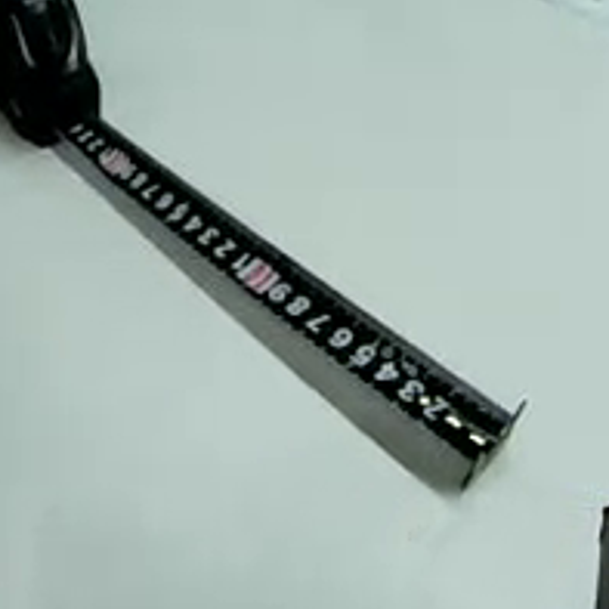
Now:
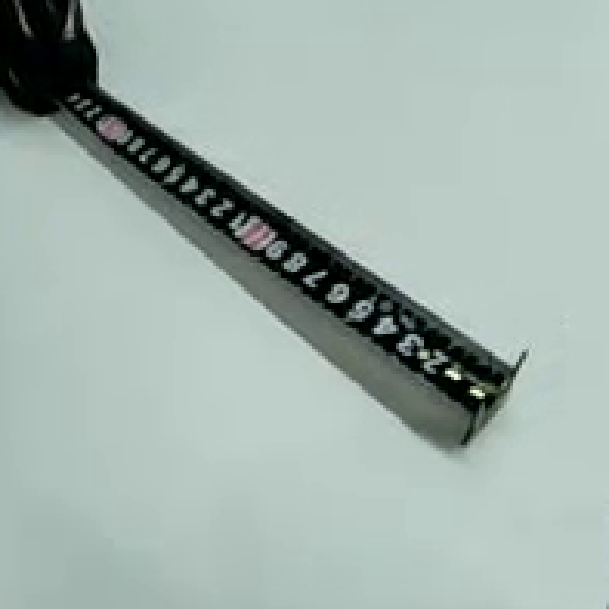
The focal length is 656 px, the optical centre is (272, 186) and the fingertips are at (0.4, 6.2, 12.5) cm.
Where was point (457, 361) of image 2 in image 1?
[457, 408]
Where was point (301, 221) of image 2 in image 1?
[304, 264]
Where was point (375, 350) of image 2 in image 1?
[376, 396]
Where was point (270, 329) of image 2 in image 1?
[271, 369]
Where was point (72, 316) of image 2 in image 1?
[75, 353]
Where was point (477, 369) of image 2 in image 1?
[476, 416]
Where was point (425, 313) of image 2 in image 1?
[426, 360]
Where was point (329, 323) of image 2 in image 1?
[331, 367]
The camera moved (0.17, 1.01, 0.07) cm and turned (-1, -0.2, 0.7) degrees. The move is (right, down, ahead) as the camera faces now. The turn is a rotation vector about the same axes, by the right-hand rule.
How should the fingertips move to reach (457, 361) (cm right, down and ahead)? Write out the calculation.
Match in image 1: (457, 408)
Lens distortion: too large to triangulate
Depth ≈ 17.8 cm
Right of the camera ≈ 5.3 cm
Down from the camera ≈ 5.0 cm
Offset = (right, down, depth) - fingertips = (5.3, 5.0, 17.8) - (0.4, 6.2, 12.5) = (4.9, -1.2, 5.3) cm
Between the fingers? no
